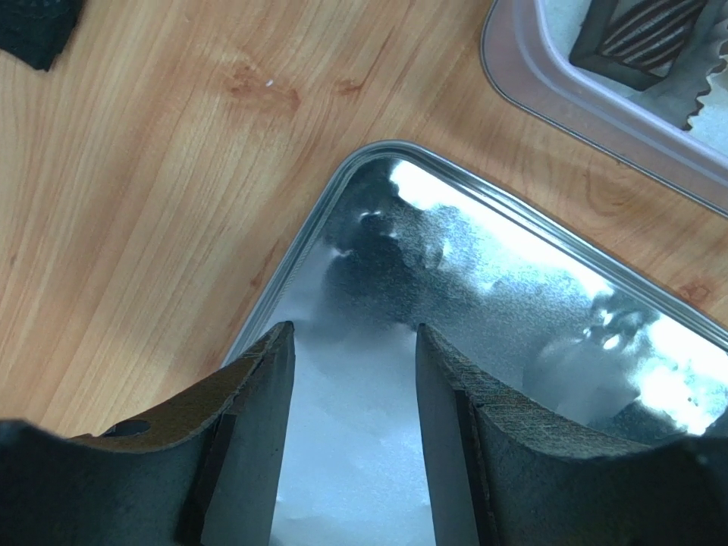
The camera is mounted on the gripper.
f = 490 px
Say whether pixel (563, 171) is located less than 9 centimetres from the camera that shot this. Answer in JSON.
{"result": false}

Which is closer to where the photo was taken from, pixel (38, 32) or pixel (146, 305)? Answer in JSON.
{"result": "pixel (38, 32)"}

Tell me how far into the scene the silver tray at (550, 296) sits, measured from the camera. I need it in cm. Answer in JSON.
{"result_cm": 17.7}

camera to pixel (531, 277) distance pls
I need it in cm. Answer in JSON.
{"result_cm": 17.5}

Guess how far pixel (482, 195) is from the lens. I need it in cm. Answer in JSON.
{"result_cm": 16.9}

What's the camera depth reading for pixel (245, 195) (cm)? Answer in JSON.
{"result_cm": 17.5}

